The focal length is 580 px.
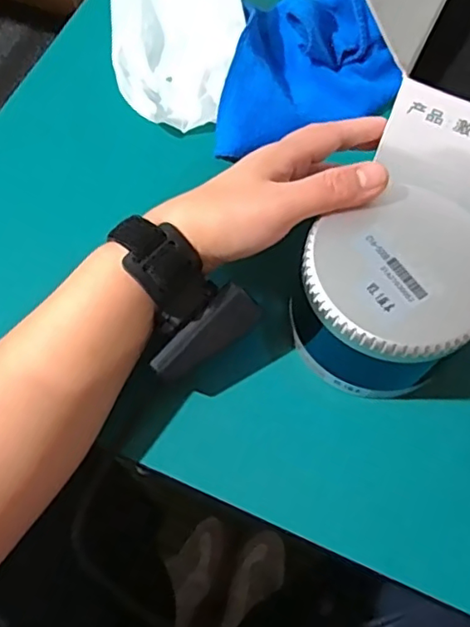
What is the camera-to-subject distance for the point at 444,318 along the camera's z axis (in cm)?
28.8

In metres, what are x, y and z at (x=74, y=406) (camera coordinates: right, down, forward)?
(-0.084, 0.048, 0.300)

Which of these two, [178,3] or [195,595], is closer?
[178,3]

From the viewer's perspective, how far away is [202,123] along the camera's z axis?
0.43 m

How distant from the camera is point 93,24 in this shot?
48.1cm

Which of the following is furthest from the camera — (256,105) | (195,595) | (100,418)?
(195,595)

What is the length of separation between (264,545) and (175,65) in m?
0.77

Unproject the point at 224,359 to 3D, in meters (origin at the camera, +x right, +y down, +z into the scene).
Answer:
(-0.007, 0.028, 0.362)

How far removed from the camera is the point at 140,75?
0.44m

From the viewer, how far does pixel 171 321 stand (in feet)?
1.07

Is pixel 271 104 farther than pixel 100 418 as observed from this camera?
Yes

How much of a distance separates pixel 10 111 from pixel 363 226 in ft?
1.00

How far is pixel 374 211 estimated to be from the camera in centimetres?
31.1

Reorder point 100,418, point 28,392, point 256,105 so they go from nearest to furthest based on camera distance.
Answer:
point 28,392 < point 100,418 < point 256,105

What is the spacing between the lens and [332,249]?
0.30 metres

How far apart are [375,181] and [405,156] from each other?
0.04 meters

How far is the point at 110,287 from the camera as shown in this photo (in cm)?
30.4

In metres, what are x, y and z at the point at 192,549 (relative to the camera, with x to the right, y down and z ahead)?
(-0.070, 0.378, 0.943)

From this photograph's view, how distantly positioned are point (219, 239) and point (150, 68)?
0.20m

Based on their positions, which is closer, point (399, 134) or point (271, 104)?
point (399, 134)

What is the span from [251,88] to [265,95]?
1.2 cm

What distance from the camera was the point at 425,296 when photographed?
294 millimetres

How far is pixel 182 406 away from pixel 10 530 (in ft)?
0.37
